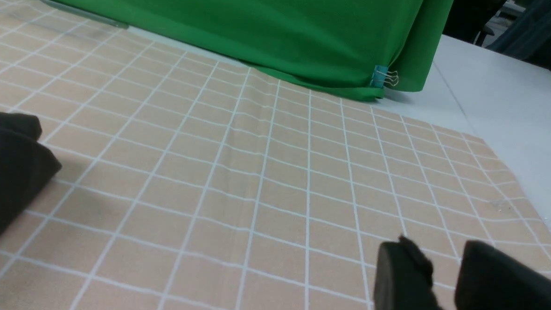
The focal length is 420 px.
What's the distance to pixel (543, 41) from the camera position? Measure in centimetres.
Its depth is about 137 centimetres.
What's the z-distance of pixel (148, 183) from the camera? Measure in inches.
About 14 inches from the camera.
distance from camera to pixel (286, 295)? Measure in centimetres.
I'd estimate 29 centimetres.
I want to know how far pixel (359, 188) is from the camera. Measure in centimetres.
About 43 centimetres from the camera.
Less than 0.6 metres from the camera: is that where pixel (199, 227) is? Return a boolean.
true
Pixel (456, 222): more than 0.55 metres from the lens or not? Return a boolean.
false
